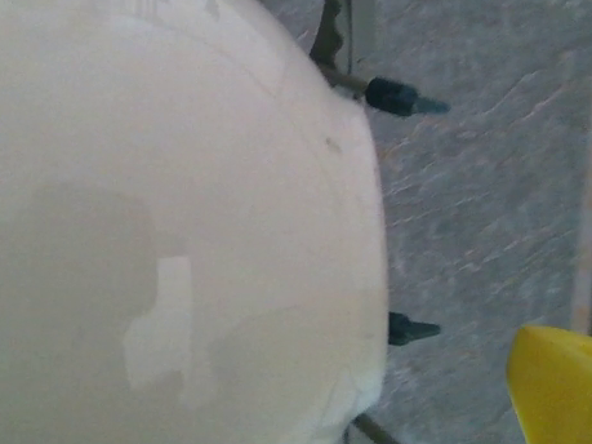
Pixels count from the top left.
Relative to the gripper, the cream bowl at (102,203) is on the left.
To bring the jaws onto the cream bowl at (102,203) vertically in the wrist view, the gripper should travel 3.6 centimeters up.
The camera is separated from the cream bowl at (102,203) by 7.2 centimeters.
